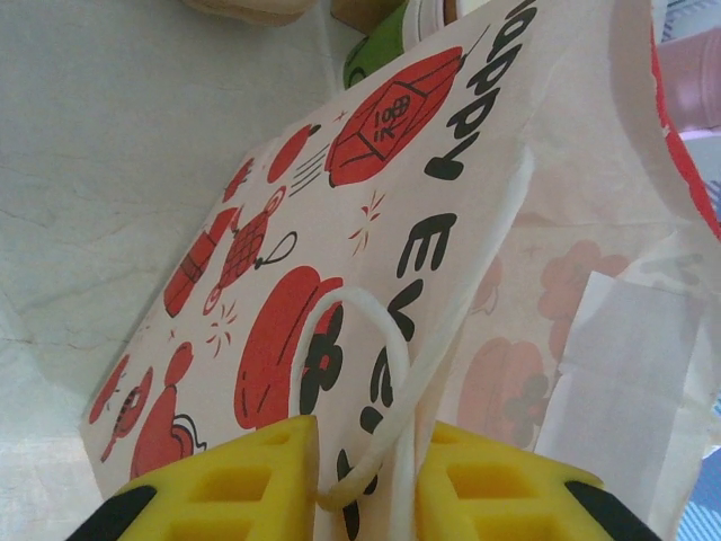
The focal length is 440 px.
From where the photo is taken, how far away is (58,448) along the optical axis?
26.3 cm

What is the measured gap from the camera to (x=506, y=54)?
99 millimetres

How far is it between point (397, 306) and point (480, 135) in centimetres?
4.0

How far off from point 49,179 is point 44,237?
0.109ft

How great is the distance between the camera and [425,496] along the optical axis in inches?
2.43

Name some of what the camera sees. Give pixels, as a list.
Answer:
- red-and-white paper bag [339, 259]

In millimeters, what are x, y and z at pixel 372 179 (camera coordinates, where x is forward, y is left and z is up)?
(128, -5, 27)

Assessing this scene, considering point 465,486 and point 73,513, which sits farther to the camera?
point 73,513

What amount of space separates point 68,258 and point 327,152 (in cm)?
18.8

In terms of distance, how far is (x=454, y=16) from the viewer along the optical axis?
22.7 cm

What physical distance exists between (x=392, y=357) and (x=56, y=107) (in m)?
0.27

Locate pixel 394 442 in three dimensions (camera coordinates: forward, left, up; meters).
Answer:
(0.069, -0.006, -0.027)

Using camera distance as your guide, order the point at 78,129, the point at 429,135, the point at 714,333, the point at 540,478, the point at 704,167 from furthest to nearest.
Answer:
the point at 704,167
the point at 78,129
the point at 714,333
the point at 429,135
the point at 540,478

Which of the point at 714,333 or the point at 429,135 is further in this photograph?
the point at 714,333

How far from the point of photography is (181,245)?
294mm

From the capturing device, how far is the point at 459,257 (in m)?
0.08

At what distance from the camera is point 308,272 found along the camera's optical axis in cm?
13.4

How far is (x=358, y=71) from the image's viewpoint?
1.037 feet
